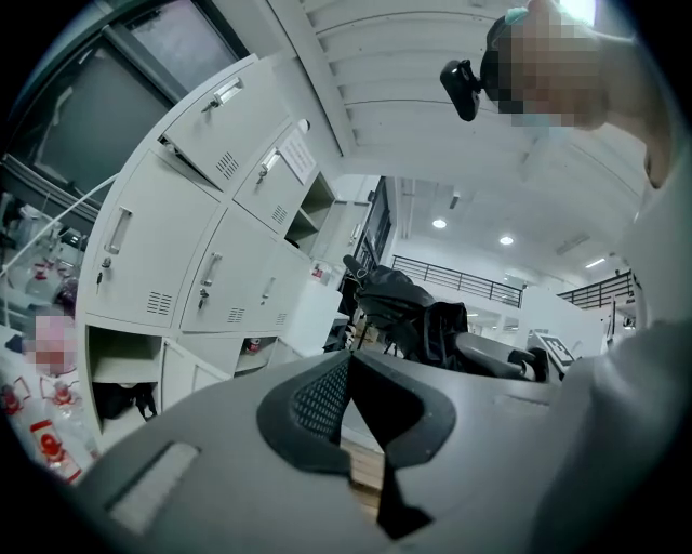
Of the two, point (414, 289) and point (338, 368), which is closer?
point (338, 368)

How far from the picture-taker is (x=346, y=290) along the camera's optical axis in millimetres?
2461

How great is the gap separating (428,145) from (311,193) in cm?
121.0

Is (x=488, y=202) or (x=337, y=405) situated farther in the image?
(x=488, y=202)

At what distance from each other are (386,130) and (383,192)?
3.112 meters

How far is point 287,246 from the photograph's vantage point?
28.36 inches

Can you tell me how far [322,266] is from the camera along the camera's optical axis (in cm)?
104.7

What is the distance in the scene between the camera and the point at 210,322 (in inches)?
17.74

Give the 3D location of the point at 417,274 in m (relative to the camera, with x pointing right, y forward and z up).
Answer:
(2.630, 5.770, -0.009)

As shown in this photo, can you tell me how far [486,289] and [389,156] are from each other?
6263 mm

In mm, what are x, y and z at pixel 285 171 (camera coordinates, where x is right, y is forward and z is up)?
(-248, 575, 417)

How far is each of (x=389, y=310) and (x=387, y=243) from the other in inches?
229.04

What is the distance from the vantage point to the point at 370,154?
4.706 ft

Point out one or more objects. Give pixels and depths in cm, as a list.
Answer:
- umbrella [353,264]: 29.7 cm

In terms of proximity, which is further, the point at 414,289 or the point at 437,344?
the point at 414,289

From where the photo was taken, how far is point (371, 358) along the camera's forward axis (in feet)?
0.314

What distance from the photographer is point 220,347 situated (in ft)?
1.648

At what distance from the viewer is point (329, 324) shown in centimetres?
137.8
